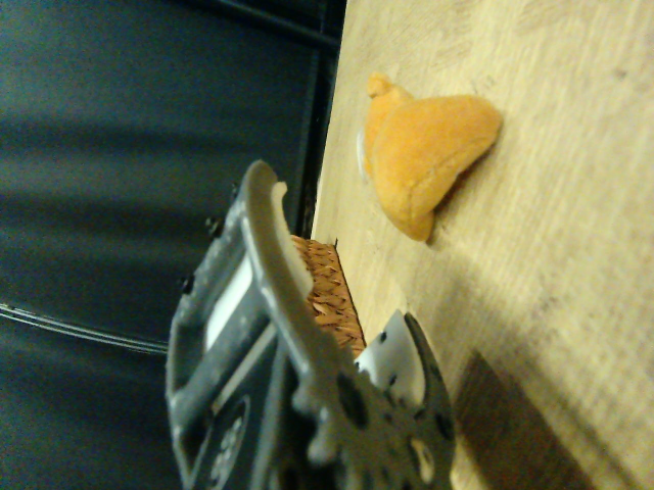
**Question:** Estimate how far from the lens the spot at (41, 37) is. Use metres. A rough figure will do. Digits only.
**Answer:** 0.53

